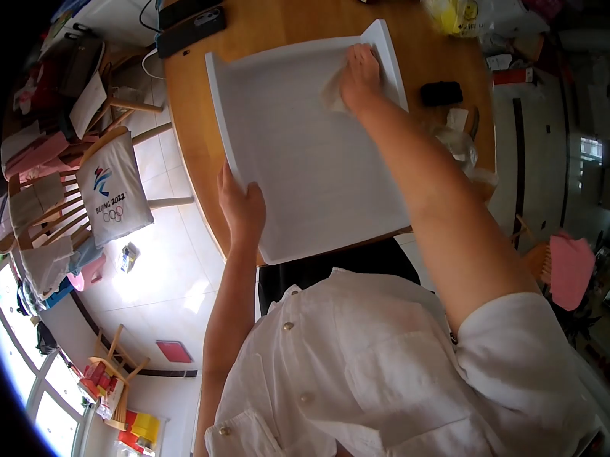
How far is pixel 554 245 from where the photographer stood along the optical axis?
1.040 meters

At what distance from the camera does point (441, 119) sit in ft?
1.425

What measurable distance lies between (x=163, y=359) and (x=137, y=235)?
1.477 meters

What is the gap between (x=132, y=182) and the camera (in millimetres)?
718

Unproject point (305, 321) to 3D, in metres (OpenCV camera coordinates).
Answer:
(-0.001, 0.099, 0.236)

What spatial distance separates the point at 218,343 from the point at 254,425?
14.7 centimetres

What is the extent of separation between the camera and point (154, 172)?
3.900ft

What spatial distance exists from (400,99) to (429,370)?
36.3cm

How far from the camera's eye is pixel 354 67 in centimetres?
32.4

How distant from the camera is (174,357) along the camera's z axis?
1889 mm

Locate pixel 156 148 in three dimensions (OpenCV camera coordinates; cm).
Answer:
(-90.7, -47.6, 114.8)

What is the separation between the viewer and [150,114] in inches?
42.03

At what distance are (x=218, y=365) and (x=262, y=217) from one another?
0.728ft

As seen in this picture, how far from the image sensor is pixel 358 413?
0.144 meters

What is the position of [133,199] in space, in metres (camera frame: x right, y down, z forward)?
(-0.685, -0.118, 0.742)

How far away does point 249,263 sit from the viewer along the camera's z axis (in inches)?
12.87

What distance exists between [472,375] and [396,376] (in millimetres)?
57
